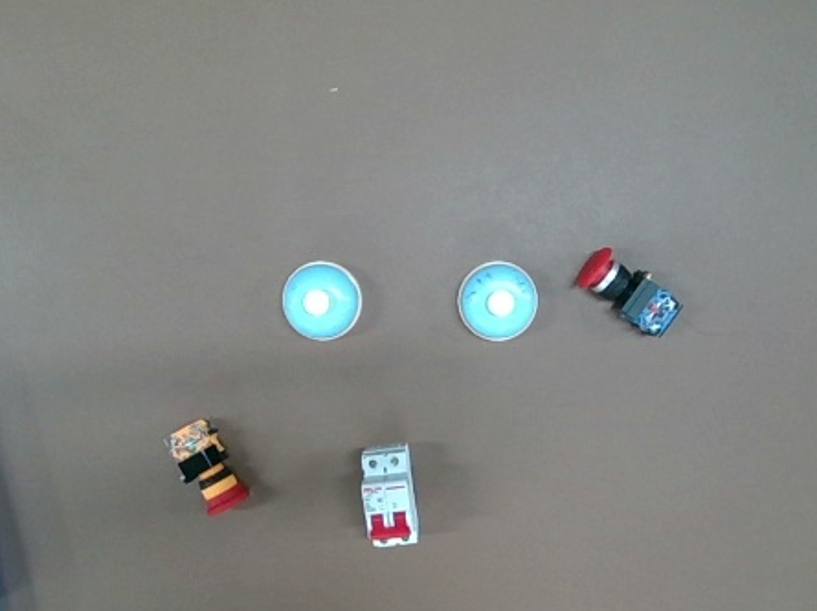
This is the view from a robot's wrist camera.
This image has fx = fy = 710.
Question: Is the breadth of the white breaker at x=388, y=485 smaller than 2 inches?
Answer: yep

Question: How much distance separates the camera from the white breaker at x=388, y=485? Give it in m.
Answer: 0.546 meters

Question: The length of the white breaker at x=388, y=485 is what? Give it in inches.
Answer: 3.1 inches

